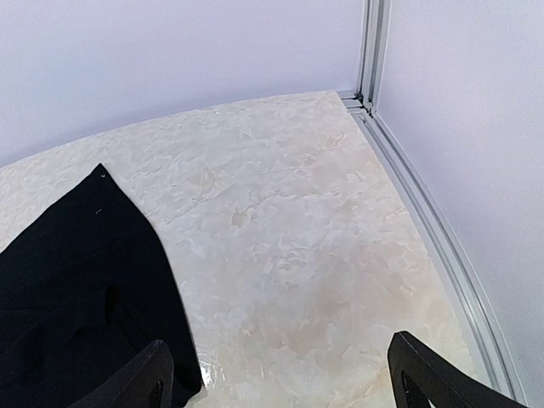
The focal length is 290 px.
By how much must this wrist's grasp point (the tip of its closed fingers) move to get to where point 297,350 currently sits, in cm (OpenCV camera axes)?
(1.7, 6.3, 11.6)

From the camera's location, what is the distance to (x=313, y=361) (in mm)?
202

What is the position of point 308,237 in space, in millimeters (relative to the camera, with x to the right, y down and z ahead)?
(33, 32, 278)

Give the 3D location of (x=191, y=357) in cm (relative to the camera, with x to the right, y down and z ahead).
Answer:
(-6.6, 12.3, 20.4)

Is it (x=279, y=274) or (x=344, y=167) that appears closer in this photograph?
(x=279, y=274)

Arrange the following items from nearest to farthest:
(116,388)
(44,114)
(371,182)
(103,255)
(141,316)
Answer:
(116,388)
(141,316)
(103,255)
(371,182)
(44,114)

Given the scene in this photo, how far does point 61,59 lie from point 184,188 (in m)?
0.31

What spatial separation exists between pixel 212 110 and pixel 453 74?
1.145 ft

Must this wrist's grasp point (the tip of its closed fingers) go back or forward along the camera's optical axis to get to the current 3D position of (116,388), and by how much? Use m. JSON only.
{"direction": "back", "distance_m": 0.031}

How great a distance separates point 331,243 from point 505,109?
0.21m

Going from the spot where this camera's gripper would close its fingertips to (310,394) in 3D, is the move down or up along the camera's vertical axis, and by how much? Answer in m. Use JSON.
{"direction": "down", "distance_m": 0.091}

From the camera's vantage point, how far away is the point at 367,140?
383mm

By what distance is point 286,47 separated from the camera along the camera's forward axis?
40.2cm

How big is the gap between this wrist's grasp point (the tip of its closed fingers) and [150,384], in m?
0.05

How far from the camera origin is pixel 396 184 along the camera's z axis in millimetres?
330

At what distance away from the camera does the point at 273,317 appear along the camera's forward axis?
229 mm

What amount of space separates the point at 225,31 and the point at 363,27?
8.47 inches

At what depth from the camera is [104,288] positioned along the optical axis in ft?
0.78

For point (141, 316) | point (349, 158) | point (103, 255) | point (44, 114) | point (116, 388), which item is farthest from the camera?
point (44, 114)

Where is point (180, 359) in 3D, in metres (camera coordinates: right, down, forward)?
(-0.074, 0.123, 0.200)

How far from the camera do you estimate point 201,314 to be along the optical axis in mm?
232

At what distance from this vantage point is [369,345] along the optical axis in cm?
20.7

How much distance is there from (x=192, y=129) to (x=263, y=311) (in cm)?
29.1

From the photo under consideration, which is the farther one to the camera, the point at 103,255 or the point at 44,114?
the point at 44,114

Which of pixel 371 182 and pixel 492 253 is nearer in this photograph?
pixel 492 253

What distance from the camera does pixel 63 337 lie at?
0.634 feet
